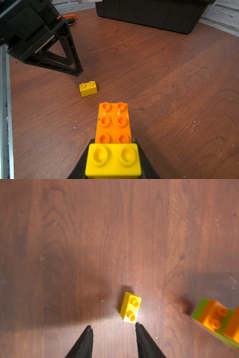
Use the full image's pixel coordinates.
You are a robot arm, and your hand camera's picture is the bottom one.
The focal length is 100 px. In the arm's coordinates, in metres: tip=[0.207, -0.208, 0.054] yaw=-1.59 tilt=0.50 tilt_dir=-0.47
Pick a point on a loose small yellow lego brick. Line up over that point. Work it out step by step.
Loose small yellow lego brick: pixel (130, 307)
Going straight down, the gripper lands at: (108, 310)
Gap right in the image ~ 0.025 m
Gap up in the image ~ 0.007 m
Image right, in the arm's axes = (cos(yaw), sin(yaw)) = (cos(-1.59), sin(-1.59)) = (-0.019, -1.000)
Image up, in the arm's axes = (-sin(yaw), cos(yaw)) = (1.000, -0.019)
Move = gap right * image right + gap up * image up = 0.025 * (-0.019, -1.000) + 0.007 * (1.000, -0.019) = (0.007, -0.025) m
New position = tip + move = (0.207, -0.208) + (0.007, -0.025) = (0.214, -0.233) m
Length of the move = sqrt(0.007**2 + (-0.025)**2) = 0.026 m
Lined up before moving (within 0.02 m)? 0.026 >= 0.02, so no
